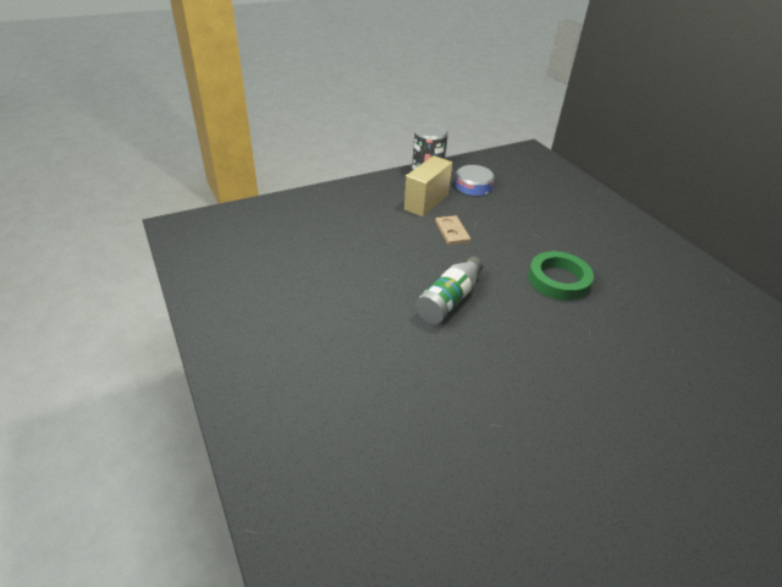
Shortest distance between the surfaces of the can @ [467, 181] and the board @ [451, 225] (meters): 0.102 m
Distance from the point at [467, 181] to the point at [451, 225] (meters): 0.147 m
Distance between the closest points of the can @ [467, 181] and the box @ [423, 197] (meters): 0.030 m
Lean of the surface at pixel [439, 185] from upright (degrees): 0°
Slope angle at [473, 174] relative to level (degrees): 0°
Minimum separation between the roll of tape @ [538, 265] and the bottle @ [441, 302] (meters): 0.088 m
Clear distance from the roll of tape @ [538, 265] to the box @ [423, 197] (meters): 0.252 m
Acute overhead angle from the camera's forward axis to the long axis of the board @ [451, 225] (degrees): 17°
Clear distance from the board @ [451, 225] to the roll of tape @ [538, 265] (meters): 0.129 m
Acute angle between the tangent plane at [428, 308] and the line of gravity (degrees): 0°
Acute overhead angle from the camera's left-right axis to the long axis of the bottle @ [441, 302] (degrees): 54°
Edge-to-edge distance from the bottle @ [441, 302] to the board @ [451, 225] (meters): 0.086 m
